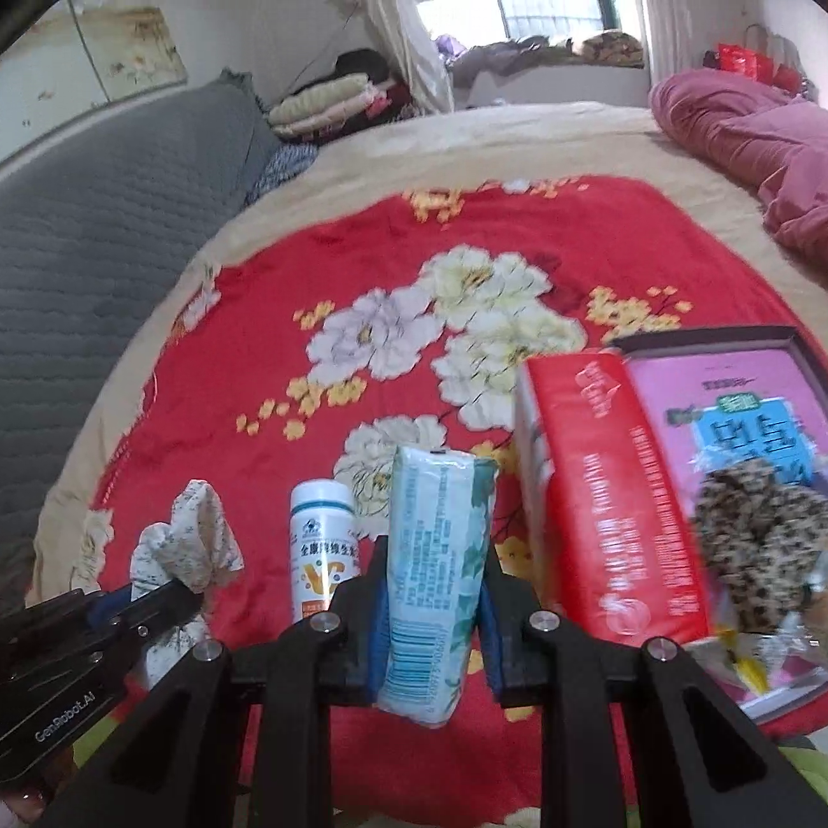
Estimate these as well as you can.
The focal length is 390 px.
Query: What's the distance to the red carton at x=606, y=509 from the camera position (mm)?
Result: 168 mm
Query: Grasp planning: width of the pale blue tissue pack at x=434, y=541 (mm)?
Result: 23 mm
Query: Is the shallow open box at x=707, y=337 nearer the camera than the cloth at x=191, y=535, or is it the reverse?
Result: the cloth
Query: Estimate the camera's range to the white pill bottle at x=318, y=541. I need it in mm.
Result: 242 mm
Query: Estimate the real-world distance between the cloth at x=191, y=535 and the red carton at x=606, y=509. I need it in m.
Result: 0.18 m
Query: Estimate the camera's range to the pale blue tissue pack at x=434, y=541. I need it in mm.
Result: 92 mm
